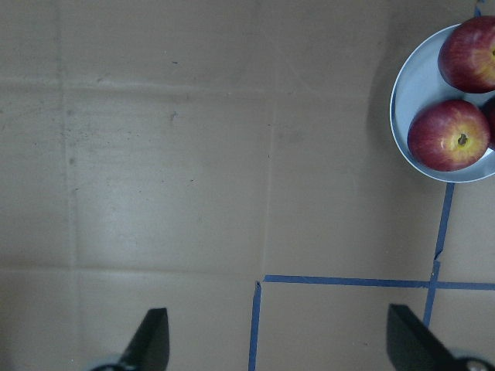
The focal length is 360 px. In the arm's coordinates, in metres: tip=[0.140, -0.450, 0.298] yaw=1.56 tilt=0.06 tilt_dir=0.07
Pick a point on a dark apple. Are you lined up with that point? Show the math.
Dark apple: pixel (449, 131)
Where the gripper would land: (258, 196)
Error right in the picture ≈ 0.200 m
Error up in the picture ≈ 0.077 m
Picture right, in the arm's axes = (cos(yaw), sin(yaw)) = (cos(1.56), sin(1.56)) = (0.011, 1.000)
Picture up, in the arm's axes = (-sin(yaw), cos(yaw)) = (-1.000, 0.011)
Move = error right × picture right + error up × picture up = 0.200 × (0.011, 1.000) + 0.077 × (-1.000, 0.011) = (-0.075, 0.201) m
New position = tip + move = (0.140, -0.450) + (-0.075, 0.201) = (0.065, -0.249) m
Distance to move = √((-0.075)² + 0.201²) = 0.215 m
Lined up (within 0.02 m)? 0.215 ≥ 0.02, so no
